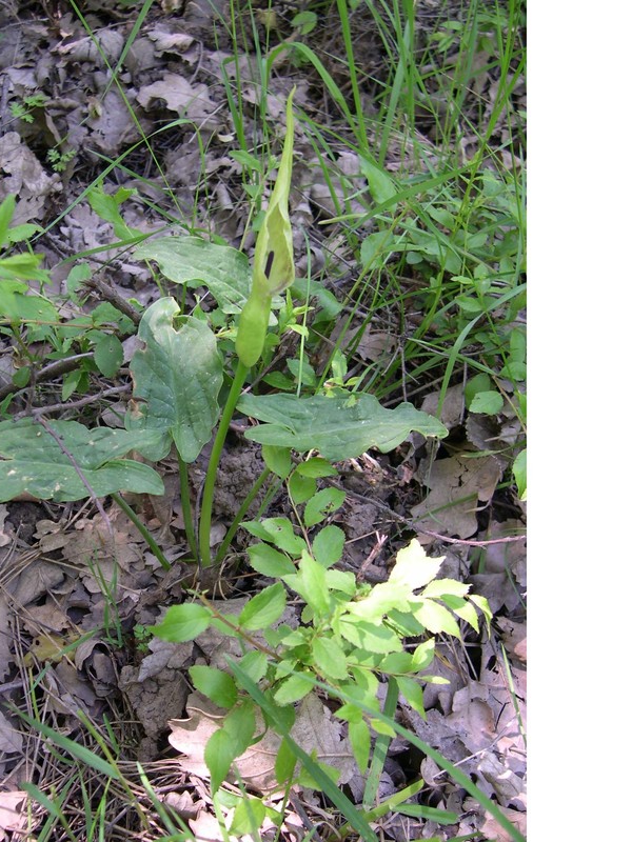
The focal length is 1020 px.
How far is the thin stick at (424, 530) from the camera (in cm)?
73.7
